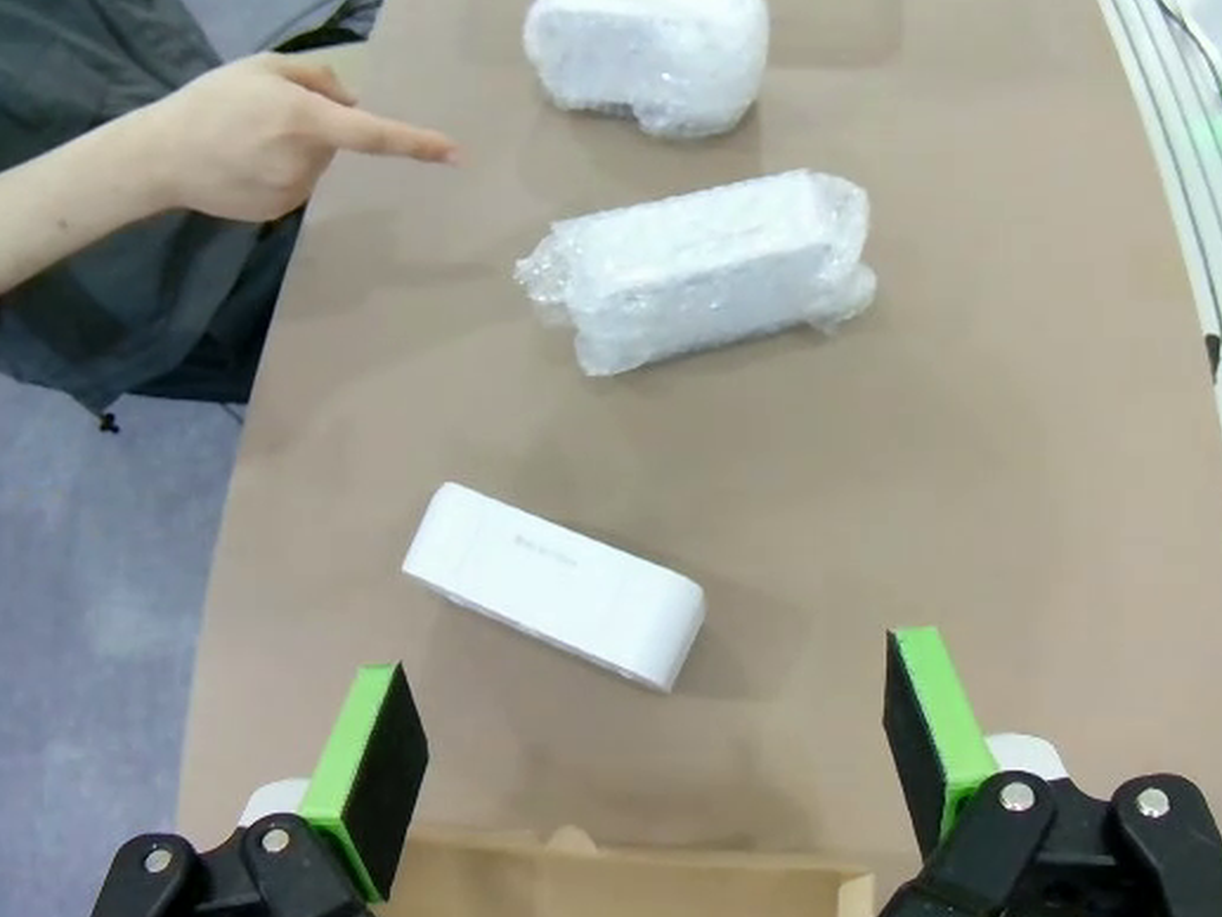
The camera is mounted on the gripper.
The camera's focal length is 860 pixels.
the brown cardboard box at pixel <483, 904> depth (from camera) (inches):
15.0
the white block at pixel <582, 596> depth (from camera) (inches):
14.4
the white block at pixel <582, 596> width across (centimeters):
4.9
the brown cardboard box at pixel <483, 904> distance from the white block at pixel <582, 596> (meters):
0.175
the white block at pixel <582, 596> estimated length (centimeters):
13.4
